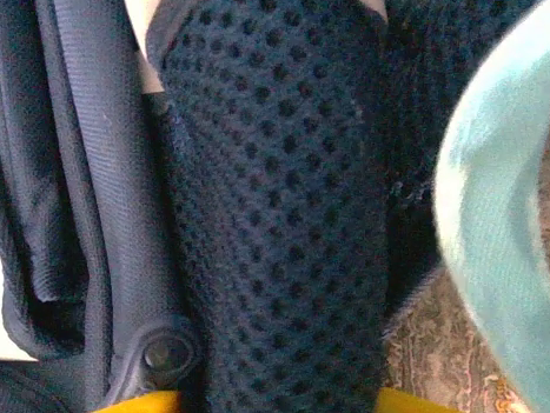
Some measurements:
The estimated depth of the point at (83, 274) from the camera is 10.0 cm.
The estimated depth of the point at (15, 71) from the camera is 10.2 cm.
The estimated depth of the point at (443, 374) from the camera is 10.4 cm.
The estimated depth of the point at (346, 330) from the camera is 6.7 cm.
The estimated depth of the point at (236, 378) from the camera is 6.5 cm.
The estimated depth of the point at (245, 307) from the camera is 6.7 cm.
